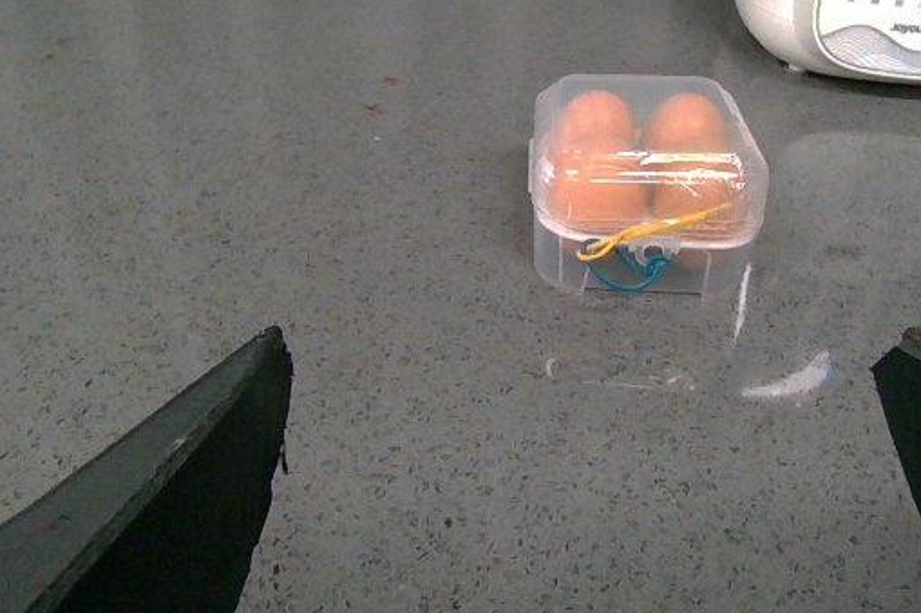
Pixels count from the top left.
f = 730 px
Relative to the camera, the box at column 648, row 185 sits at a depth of 301 mm.
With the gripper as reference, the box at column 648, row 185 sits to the right.
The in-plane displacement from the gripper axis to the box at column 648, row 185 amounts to 45 mm right and 75 mm down.
